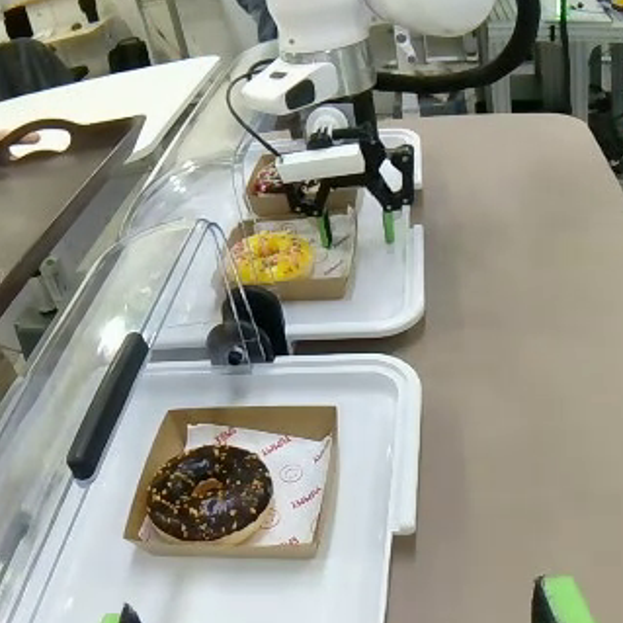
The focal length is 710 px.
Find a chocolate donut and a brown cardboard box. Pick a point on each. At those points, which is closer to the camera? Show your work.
Chocolate donut: at (209, 497), depth ≈ 50.6 cm
Brown cardboard box: at (297, 422), depth ≈ 55.8 cm
Compare the depths: 50.6 < 55.8
Closer to the camera: chocolate donut
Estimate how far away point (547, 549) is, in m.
0.458
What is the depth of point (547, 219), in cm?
74.7
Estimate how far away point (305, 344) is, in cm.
64.7
